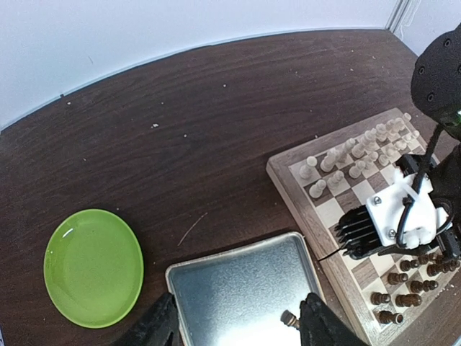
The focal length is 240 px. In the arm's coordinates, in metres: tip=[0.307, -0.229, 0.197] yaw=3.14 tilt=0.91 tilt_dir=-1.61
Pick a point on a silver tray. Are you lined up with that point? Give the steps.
Silver tray: pixel (234, 293)
Spot straight below the gripper: (232, 301)
Gap right in the image ≈ 0.001 m
Gap up in the image ≈ 0.009 m
Image right, in the arm's axes = (cos(yaw), sin(yaw)) = (cos(3.14), sin(3.14)) = (-1.000, 0.002)
Image up, in the arm's axes = (-sin(yaw), cos(yaw)) = (-0.002, -1.000)
Move = gap right × image right + gap up × image up = 0.001 × (-1.000, 0.002) + 0.009 × (-0.002, -1.000) = (-0.001, -0.009) m
Target = tip + move = (0.307, -0.229) + (-0.001, -0.009) = (0.306, -0.238) m
Length of the move = √((-0.001)² + (-0.009)²) = 0.009 m
Lined up (within 0.02 m)? 0.009 < 0.02, so yes
